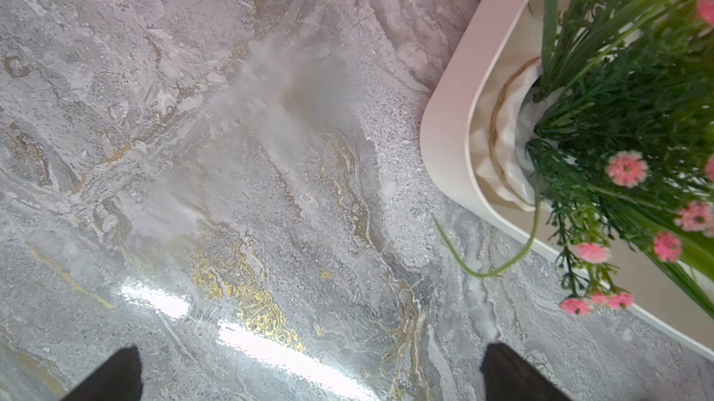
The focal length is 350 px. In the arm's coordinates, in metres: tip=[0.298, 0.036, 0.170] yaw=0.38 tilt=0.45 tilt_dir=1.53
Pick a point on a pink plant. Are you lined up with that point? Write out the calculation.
Pink plant: pixel (628, 166)
Spot straight below the gripper: (271, 225)
Error right in the picture ≈ 0.114 m
Error up in the picture ≈ 0.046 m
Picture right, in the arm's axes = (cos(yaw), sin(yaw)) = (cos(0.38), sin(0.38)) = (0.929, 0.371)
Picture up, in the arm's axes = (-sin(yaw), cos(yaw)) = (-0.371, 0.929)
Move = error right × picture right + error up × picture up = 0.114 × (0.929, 0.371) + 0.046 × (-0.371, 0.929) = (0.089, 0.085) m
New position = tip + move = (0.298, 0.036) + (0.089, 0.085) = (0.387, 0.121) m
Length of the move = √(0.089² + 0.085²) = 0.123 m
Lined up (within 0.02 m)? 0.123 ≥ 0.02, so no
